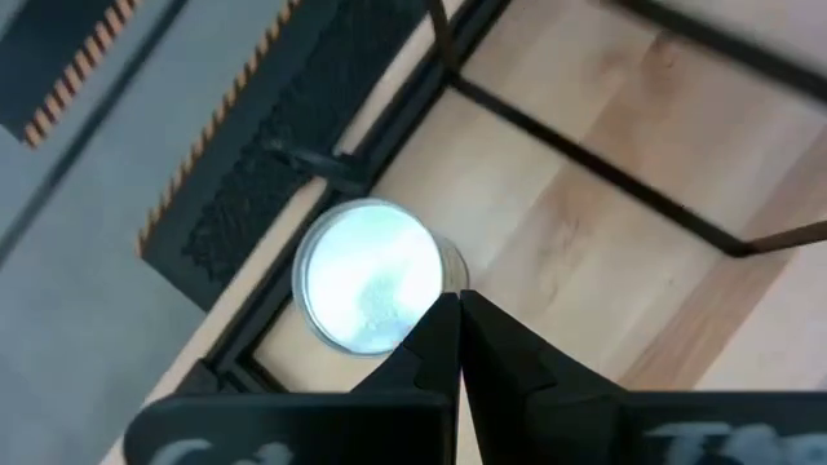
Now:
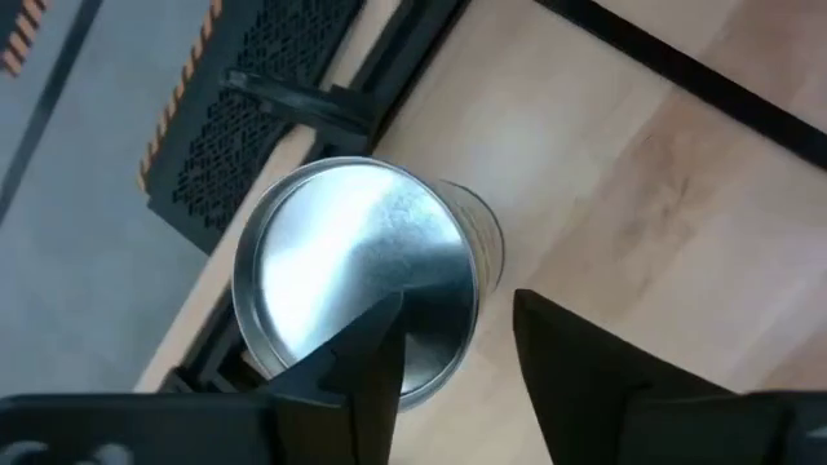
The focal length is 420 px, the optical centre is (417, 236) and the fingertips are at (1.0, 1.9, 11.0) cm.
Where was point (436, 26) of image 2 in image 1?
[413, 116]
